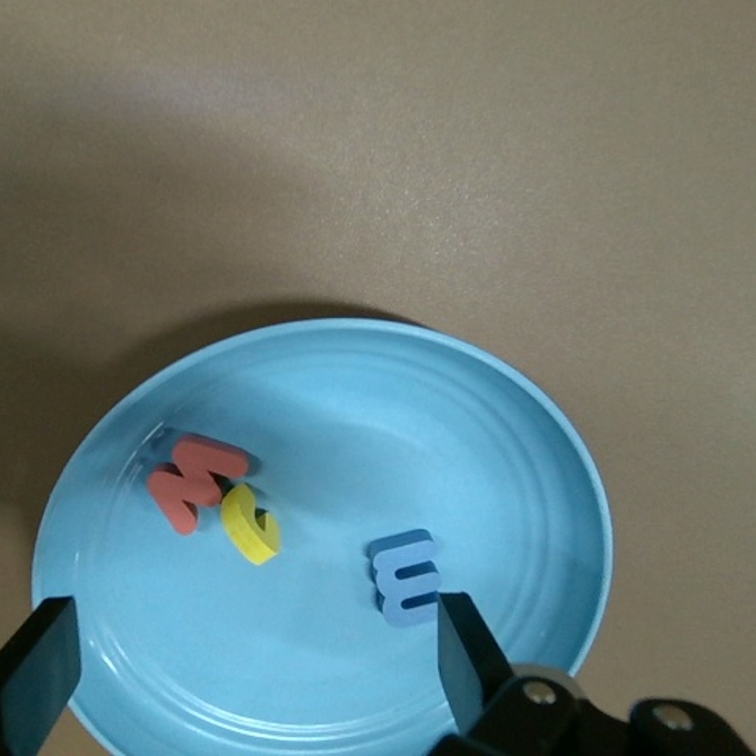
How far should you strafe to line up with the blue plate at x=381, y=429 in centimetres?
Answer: Right: 3.9 cm.
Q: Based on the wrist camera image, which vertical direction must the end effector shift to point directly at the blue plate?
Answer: Up.
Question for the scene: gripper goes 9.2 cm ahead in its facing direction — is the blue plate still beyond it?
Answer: No.
